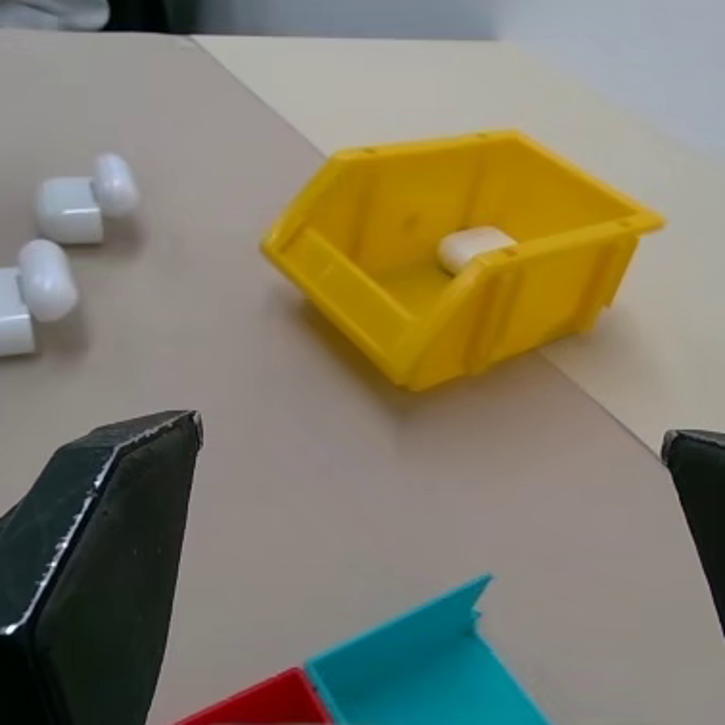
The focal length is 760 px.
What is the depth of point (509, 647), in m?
0.259
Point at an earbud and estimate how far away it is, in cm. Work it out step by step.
Location: (73, 204)
Edge pixels: (38, 227), (134, 183)
Apparent size = sqrt((134 - 38)^2 + (227 - 183)^2) = 106 px
True size: about 5.4 cm
Depth = focal length * true size / apparent size = 760 * 5.4 / 106 = 38.7 cm
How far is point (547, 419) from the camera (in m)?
0.365
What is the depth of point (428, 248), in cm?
44.5
